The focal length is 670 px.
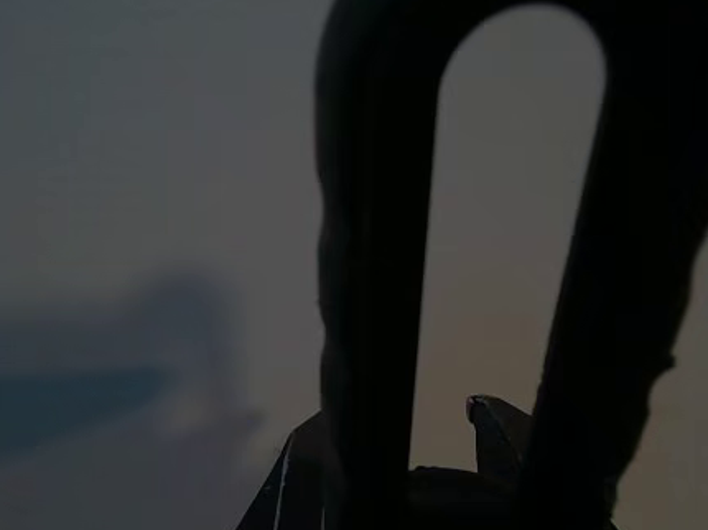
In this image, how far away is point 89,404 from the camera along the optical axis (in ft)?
0.642

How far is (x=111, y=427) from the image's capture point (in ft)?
0.652

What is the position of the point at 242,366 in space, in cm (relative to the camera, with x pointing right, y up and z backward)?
(-3.2, -2.9, -19.1)

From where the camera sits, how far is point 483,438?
9.4 cm

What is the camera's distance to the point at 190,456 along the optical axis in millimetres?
203

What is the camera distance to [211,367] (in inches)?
7.55

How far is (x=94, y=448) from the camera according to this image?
202 millimetres

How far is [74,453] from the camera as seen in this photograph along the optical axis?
20.2 cm

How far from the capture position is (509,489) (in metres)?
0.081

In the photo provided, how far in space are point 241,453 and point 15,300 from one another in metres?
0.078

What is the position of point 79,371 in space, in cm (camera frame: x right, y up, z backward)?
(-7.9, -3.0, -19.2)

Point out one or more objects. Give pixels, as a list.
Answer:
- dark looped handle [649, 165]
